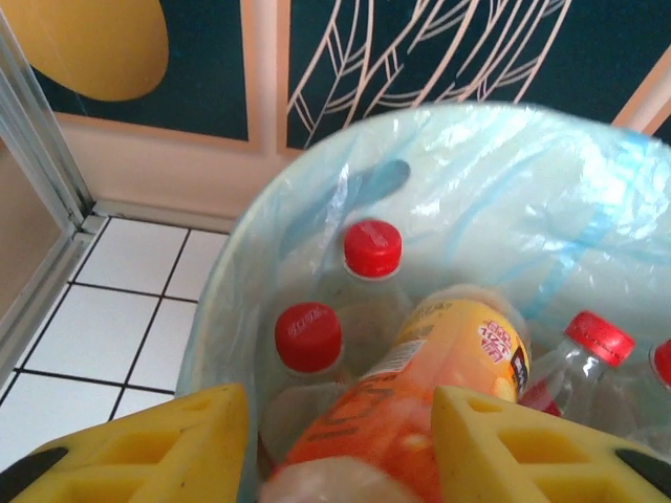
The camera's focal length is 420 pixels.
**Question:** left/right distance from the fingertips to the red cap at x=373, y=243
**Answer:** 0.018m right

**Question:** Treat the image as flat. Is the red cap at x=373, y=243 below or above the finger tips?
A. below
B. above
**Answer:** B

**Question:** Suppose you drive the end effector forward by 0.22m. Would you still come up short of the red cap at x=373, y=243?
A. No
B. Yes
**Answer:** A

